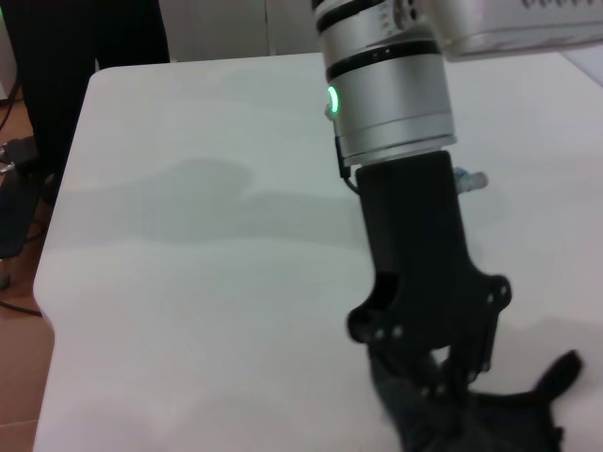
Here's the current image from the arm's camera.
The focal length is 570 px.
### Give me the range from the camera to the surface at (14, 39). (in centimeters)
Close to 118.8 cm.

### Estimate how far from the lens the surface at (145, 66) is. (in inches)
Roughly 27.8 in.

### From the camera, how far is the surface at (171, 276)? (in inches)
About 17.1 in.

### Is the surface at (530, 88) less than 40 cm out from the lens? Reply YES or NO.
NO

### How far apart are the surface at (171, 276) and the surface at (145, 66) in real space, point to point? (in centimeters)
They're about 37.3 cm apart.

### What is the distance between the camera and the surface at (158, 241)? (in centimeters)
46.3 cm.

